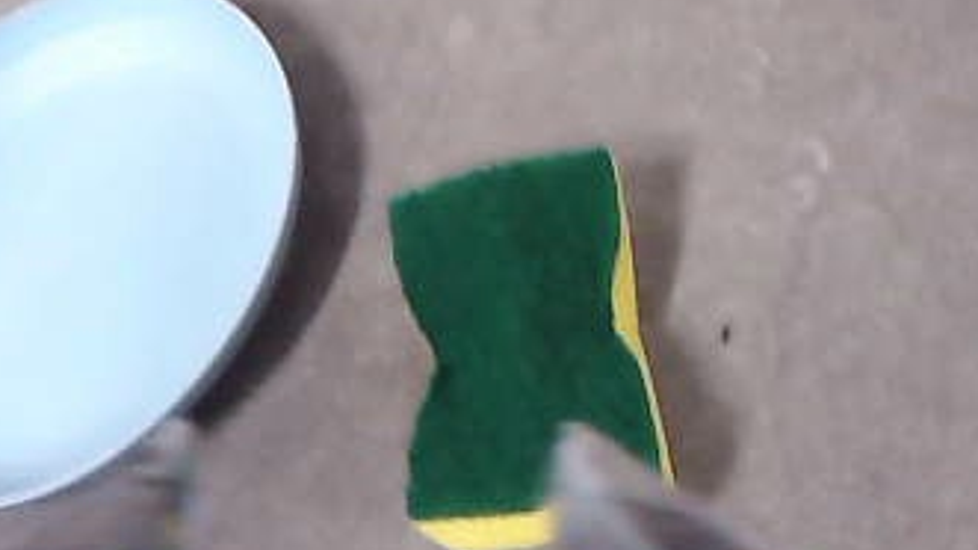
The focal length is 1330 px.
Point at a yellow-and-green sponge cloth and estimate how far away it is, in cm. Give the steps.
Pixel: (515, 264)
Opposite edges: (482, 170), (550, 536)
Span in pixels = √((550 - 482)² + (536 - 170)²) = 372 px
Real span ≈ 10.2 cm
Distance from the camera = focal length · real span / span in pixels = 1330 · 10.2 / 372 = 36.5 cm
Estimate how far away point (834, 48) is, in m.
0.387
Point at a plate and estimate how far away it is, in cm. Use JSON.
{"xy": [48, 249], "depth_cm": 48.1}
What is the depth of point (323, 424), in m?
0.405
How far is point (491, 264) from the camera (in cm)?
36.4
